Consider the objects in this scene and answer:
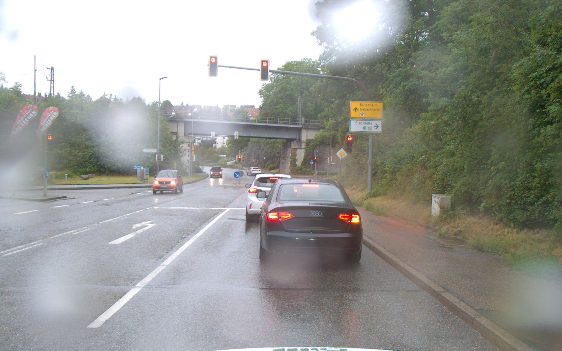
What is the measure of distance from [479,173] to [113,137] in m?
57.7

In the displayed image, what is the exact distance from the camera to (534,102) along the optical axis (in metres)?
9.55

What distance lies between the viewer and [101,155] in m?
60.5

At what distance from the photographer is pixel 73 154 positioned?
2376 inches

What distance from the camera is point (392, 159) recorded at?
74.6 ft

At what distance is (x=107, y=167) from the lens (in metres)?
60.8

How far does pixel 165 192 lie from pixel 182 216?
56.5 ft

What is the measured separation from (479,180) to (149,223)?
30.1 feet

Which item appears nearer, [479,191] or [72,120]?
[479,191]

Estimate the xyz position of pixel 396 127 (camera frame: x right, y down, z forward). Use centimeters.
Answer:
(538, -211, 2292)

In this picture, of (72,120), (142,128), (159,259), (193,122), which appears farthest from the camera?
(193,122)

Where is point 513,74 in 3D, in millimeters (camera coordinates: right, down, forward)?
(5195, -2132, 10764)

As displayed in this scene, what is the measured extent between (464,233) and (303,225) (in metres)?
5.67

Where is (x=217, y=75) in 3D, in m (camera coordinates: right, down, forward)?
(-3.23, -4.42, 22.52)

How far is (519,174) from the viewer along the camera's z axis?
10204 millimetres

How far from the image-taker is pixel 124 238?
1063 centimetres

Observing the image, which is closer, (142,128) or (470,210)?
(470,210)

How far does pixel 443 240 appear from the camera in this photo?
10646mm

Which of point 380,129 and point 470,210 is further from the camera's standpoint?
point 380,129

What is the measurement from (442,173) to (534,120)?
16.7ft

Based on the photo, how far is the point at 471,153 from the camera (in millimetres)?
12406

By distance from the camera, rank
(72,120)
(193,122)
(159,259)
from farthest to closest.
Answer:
(193,122), (72,120), (159,259)

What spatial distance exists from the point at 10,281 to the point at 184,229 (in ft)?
19.5
